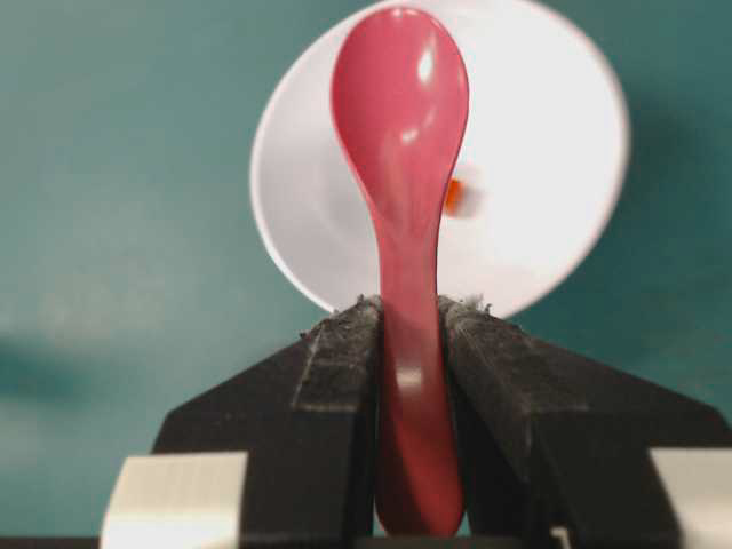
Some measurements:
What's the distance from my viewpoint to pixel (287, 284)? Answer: Approximately 37.7 centimetres.
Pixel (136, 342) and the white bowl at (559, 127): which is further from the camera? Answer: Pixel (136, 342).
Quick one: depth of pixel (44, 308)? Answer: Approximately 41.2 centimetres.
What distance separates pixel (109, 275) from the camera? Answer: Approximately 40.7 centimetres.
